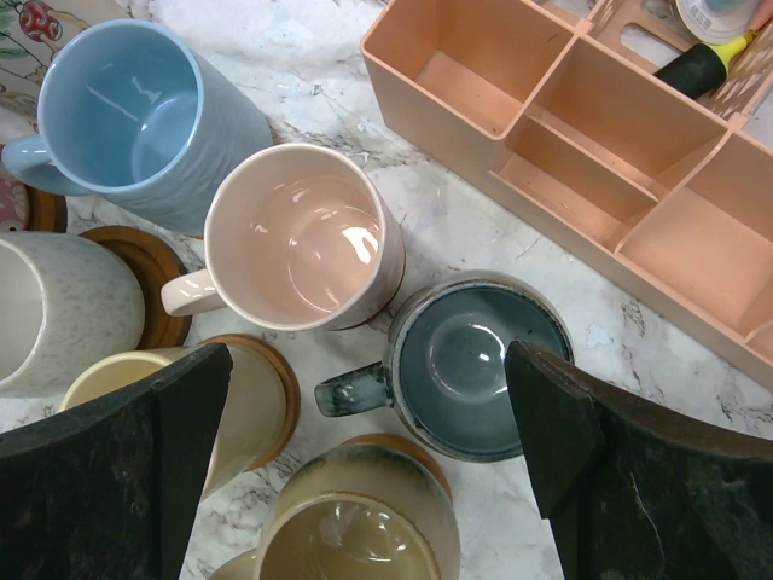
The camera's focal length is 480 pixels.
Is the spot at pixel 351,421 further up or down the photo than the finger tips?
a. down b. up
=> a. down
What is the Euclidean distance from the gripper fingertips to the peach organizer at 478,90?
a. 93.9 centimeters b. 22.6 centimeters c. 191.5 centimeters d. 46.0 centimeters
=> b. 22.6 centimeters
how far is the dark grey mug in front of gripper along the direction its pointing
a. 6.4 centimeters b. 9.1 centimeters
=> a. 6.4 centimeters
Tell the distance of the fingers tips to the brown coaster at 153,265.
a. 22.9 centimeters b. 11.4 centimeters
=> a. 22.9 centimeters
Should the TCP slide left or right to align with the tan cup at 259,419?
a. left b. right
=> a. left
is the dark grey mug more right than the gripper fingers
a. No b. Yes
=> b. Yes
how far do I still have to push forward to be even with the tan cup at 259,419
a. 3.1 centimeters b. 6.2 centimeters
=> a. 3.1 centimeters
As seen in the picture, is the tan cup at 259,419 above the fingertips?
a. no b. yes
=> a. no
